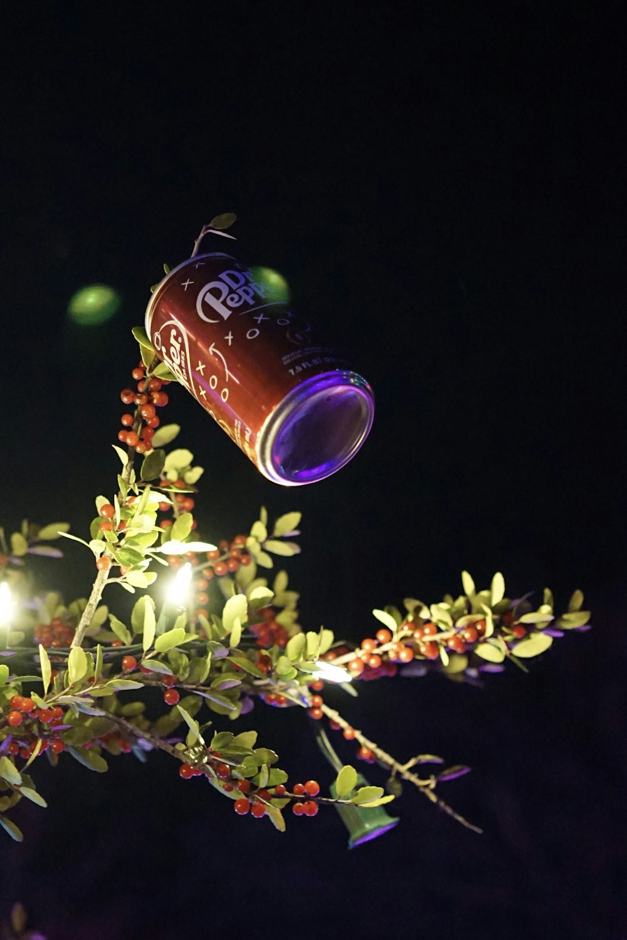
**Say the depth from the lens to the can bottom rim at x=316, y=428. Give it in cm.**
43.9 cm

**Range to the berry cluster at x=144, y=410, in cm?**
43.1 cm

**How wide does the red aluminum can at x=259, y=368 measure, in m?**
0.053 m

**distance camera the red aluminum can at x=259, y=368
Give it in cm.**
41.2 cm

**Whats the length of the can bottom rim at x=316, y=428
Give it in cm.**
5.5 cm

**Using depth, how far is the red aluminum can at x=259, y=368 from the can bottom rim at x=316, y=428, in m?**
0.041 m

